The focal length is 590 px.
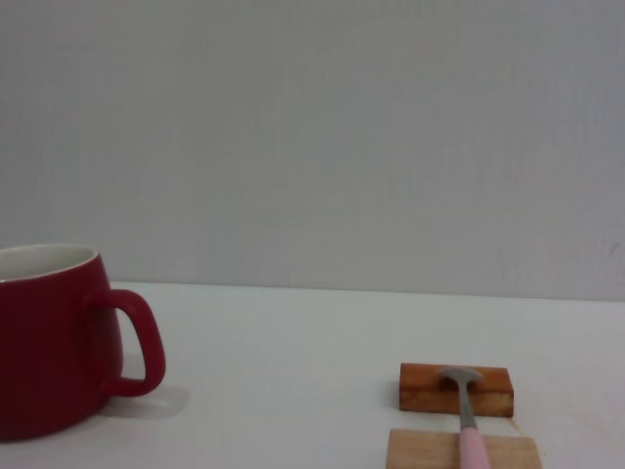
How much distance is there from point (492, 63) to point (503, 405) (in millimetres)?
261

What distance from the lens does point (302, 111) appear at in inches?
19.42

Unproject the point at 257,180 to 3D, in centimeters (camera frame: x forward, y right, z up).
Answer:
(52.0, -5.5, 4.9)

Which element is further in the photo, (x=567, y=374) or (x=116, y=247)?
(x=116, y=247)

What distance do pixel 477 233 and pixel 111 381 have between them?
0.307m

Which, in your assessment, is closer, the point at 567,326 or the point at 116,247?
the point at 567,326

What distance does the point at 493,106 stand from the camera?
462 mm

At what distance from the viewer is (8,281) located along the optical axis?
289 millimetres

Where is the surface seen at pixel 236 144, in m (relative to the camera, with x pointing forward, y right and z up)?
(0.514, -0.072, 0.080)

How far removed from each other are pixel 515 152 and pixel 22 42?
1.459 feet

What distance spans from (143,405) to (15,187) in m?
0.343

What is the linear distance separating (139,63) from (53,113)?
10.6 centimetres

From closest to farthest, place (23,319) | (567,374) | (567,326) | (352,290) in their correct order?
(23,319) < (567,374) < (567,326) < (352,290)

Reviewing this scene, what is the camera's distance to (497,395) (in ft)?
1.051

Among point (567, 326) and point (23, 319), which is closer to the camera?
point (23, 319)

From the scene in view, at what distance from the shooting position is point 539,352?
40.1cm

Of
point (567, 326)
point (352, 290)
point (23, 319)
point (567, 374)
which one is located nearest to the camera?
point (23, 319)

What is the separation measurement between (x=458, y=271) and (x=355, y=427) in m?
0.228

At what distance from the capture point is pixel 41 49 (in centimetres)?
53.9

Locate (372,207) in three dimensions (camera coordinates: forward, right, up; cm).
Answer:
(50.5, 4.6, 2.4)

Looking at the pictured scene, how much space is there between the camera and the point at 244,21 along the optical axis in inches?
18.95

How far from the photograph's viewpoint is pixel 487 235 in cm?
49.3

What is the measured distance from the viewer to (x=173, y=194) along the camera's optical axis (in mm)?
543
